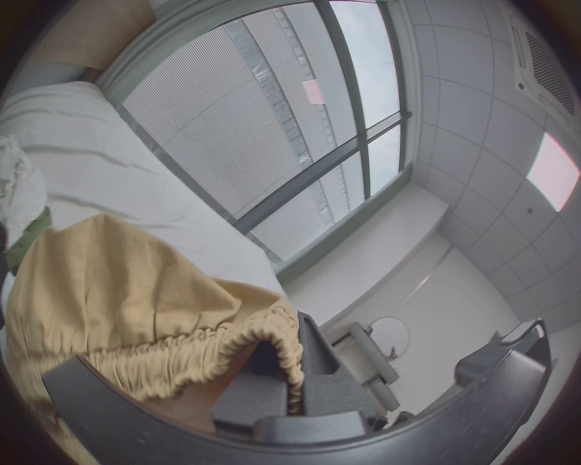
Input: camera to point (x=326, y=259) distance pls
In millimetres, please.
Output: 2163
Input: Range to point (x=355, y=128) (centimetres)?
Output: 145
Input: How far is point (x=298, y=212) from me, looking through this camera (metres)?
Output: 1.72
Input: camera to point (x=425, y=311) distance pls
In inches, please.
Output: 72
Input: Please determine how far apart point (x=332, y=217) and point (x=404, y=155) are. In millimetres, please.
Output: 1611
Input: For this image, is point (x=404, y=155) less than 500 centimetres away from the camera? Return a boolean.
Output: true
